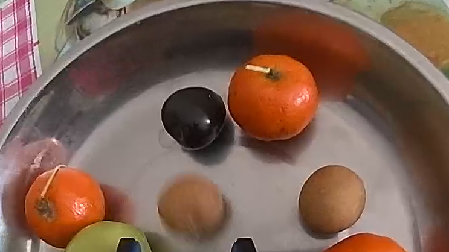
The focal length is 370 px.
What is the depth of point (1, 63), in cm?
23.2
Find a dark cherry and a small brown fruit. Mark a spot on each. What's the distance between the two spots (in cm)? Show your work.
Dark cherry: pixel (192, 114), depth ~ 15.1 cm
Small brown fruit: pixel (333, 193), depth ~ 12.3 cm
Gap across the image ~ 5.8 cm
Depth gap = 15.1 - 12.3 = 2.8 cm
Distance = sqrt(gap across the image**2 + depth gap**2) = sqrt(5.8**2 + 2.8**2) = 6.4 cm
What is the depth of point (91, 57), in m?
0.166
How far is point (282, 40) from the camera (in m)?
0.153
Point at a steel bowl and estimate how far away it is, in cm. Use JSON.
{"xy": [390, 119], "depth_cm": 13.4}
